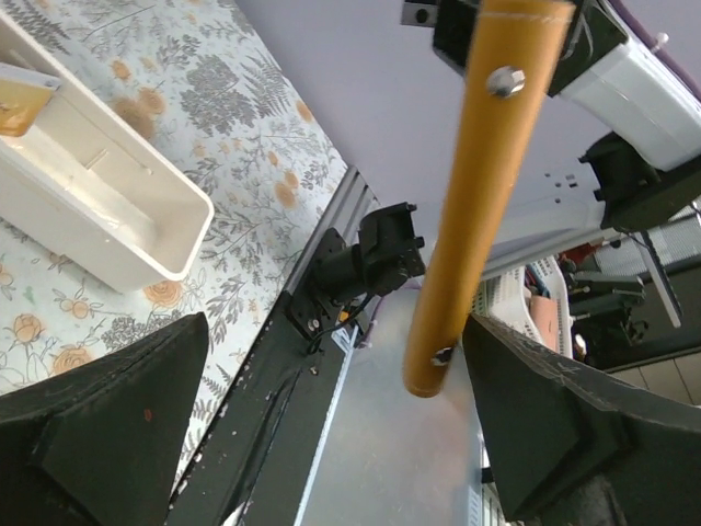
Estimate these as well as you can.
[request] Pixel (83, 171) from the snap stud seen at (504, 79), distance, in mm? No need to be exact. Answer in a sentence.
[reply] The direct distance between pixel (83, 171) and the snap stud seen at (504, 79) works out to 379 mm.
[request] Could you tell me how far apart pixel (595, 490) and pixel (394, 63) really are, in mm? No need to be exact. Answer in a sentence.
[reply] Pixel (394, 63) lies at a distance from pixel (595, 490) of about 775 mm.
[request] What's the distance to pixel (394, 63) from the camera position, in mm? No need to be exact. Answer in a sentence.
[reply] Seen from the camera, pixel (394, 63) lies at a depth of 761 mm.
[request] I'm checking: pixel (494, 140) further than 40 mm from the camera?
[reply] Yep.
